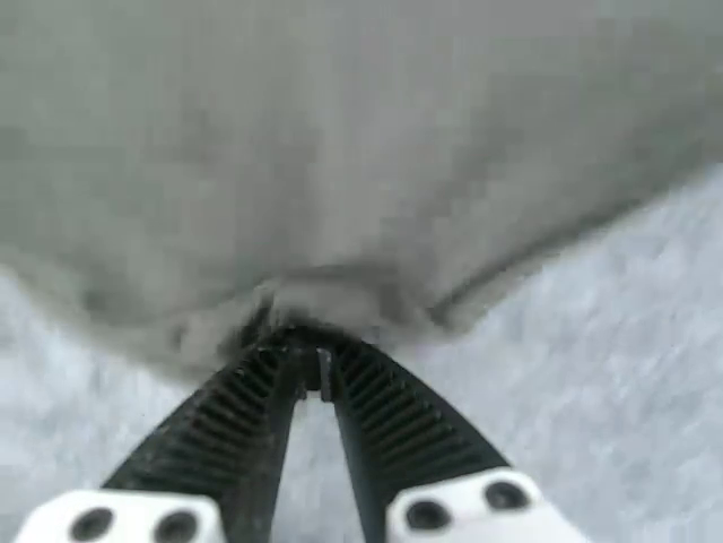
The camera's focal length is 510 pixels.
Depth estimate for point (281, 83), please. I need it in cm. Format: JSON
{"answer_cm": 11.9}

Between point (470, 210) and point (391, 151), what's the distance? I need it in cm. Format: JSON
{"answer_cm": 2.6}

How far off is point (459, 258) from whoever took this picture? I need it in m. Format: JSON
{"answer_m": 0.138}

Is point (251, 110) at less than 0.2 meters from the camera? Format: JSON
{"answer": true}

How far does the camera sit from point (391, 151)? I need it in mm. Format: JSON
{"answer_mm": 126}

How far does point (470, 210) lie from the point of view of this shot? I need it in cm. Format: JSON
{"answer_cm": 13.3}

